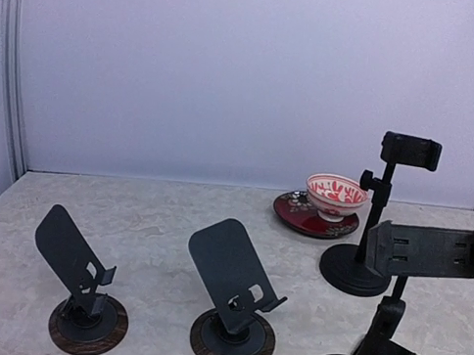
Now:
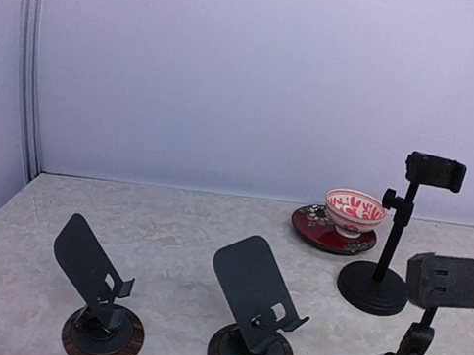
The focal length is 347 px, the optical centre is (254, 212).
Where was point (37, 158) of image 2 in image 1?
[23, 157]
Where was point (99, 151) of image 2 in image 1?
[83, 147]
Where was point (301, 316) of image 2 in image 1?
[279, 297]
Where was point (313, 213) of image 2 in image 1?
[296, 199]
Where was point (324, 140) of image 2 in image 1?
[304, 126]
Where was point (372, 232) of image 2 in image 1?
[354, 215]
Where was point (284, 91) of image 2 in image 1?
[262, 80]
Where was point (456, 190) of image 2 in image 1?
[433, 168]
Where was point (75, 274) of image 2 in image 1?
[57, 262]
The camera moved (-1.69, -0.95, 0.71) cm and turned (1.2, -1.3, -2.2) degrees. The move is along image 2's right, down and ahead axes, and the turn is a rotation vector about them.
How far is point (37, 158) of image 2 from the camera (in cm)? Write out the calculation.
In image 1: (23, 157)
Lens distortion: too large to triangulate
Estimated depth ≈ 67.5 cm
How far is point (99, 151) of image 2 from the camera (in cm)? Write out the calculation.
In image 1: (83, 147)
Lens distortion: too large to triangulate
Estimated depth ≈ 68.5 cm
